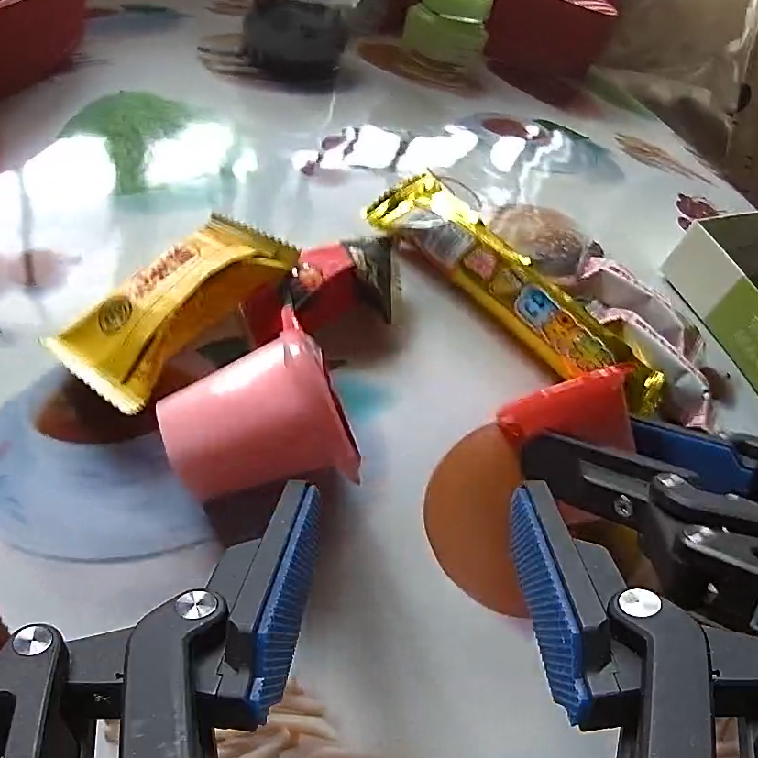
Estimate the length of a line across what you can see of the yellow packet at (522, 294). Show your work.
Actual span ≈ 2.4 cm
Edge pixels: (500, 323), (540, 274)
Span in pixels = √((540 − 500)² + (323 − 274)²) = 63 px
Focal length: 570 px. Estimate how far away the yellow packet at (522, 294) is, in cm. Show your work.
Distance from the camera = focal length × actual span ÷ span in pixels = 570 × 2.4 ÷ 63 = 21.7 cm
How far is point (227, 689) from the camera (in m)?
0.065
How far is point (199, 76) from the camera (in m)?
0.273
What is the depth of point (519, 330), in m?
0.208
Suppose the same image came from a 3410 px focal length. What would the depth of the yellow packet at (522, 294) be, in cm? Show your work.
Distance from the camera = focal length × actual span ÷ span in pixels = 3410 × 2.4 ÷ 63 = 129.9 cm
